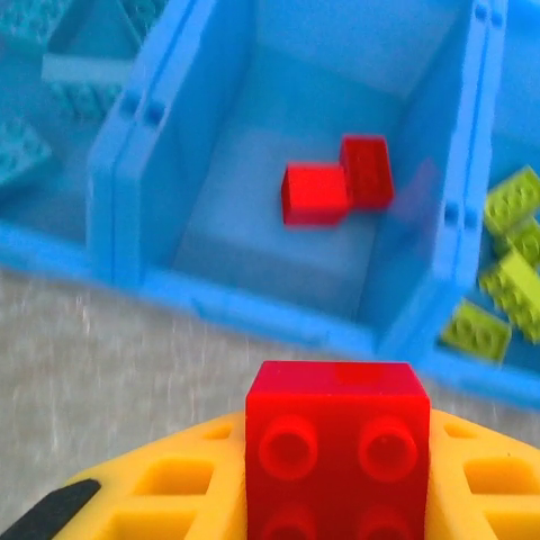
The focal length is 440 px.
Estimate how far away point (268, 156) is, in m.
0.321
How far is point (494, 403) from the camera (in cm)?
30.9
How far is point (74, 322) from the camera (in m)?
0.263
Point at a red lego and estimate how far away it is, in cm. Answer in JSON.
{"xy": [339, 430], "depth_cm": 6.6}
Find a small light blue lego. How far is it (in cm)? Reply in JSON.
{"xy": [14, 158], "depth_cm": 25.6}
